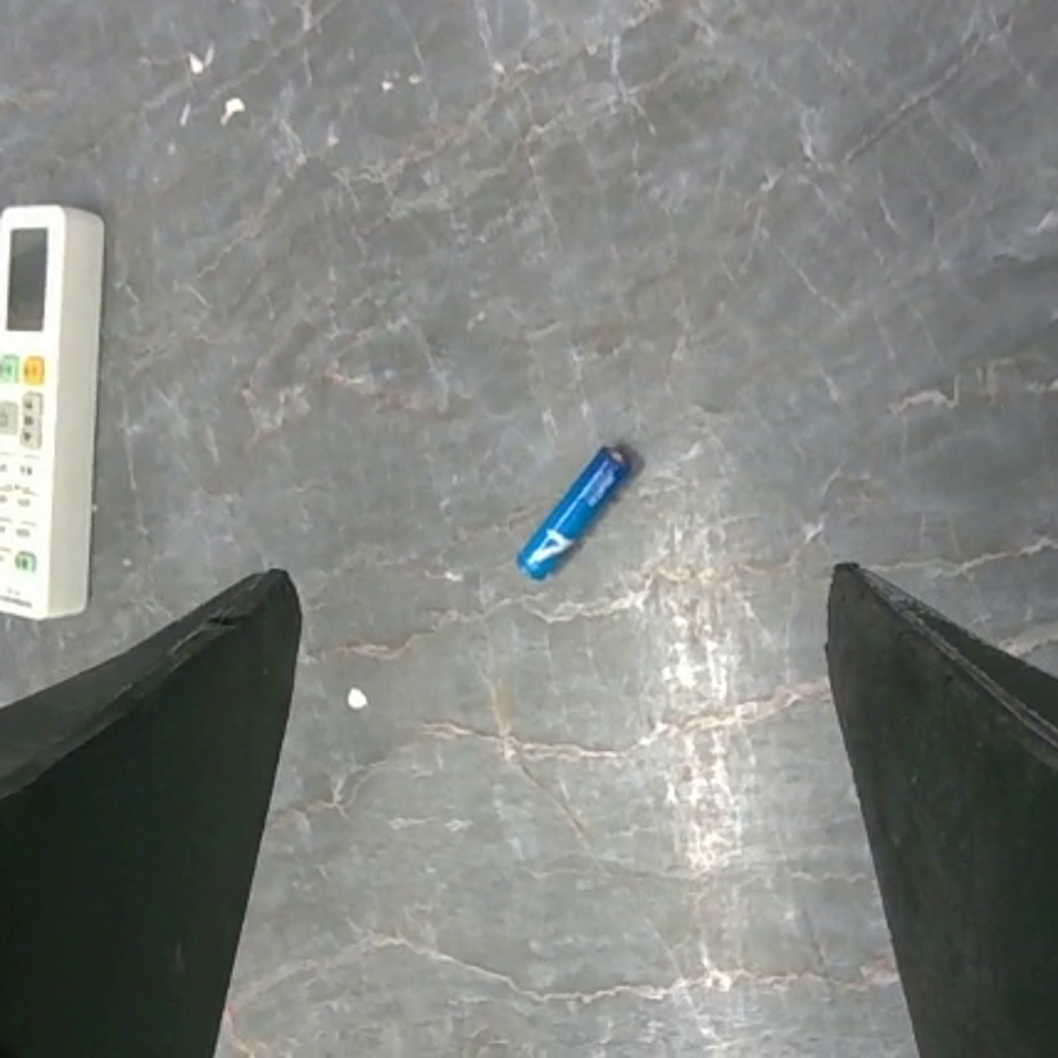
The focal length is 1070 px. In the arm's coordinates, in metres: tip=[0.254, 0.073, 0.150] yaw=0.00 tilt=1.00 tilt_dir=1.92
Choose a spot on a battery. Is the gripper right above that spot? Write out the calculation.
Battery: at (606, 475)
Spot straight below the gripper: (822, 544)
Error right in the image: about -0.057 m
Error up in the image: about 0.018 m
Image right, in the arm's axes = (cos(yaw), sin(yaw)) = (cos(0.00), sin(0.00)) = (1.000, 0.000)
Image up, in the arm's axes = (-sin(yaw), cos(yaw)) = (0.000, 1.000)
Move = error right * image right + error up * image up = -0.057 * (1.000, 0.000) + 0.018 * (0.000, 1.000) = (-0.057, 0.018) m
New position = tip + move = (0.254, 0.073) + (-0.057, 0.018) = (0.197, 0.091) m
Length of the move = sqrt((-0.057)^2 + 0.018^2) = 0.060 m
Lined up (within 0.02 m)? 0.060 >= 0.02, so no
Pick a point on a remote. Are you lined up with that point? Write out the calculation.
Remote: at (45, 342)
Spot straight below the gripper: (822, 544)
Error right in the image: about -0.272 m
Error up in the image: about 0.067 m
Image right, in the arm's axes = (cos(yaw), sin(yaw)) = (cos(0.00), sin(0.00)) = (1.000, 0.000)
Image up, in the arm's axes = (-sin(yaw), cos(yaw)) = (0.000, 1.000)
Move = error right * image right + error up * image up = -0.272 * (1.000, 0.000) + 0.067 * (0.000, 1.000) = (-0.272, 0.067) m
New position = tip + move = (0.254, 0.073) + (-0.272, 0.067) = (-0.018, 0.140) m
Length of the move = sqrt((-0.272)^2 + 0.067^2) = 0.280 m
Lined up (within 0.02 m)? 0.280 >= 0.02, so no
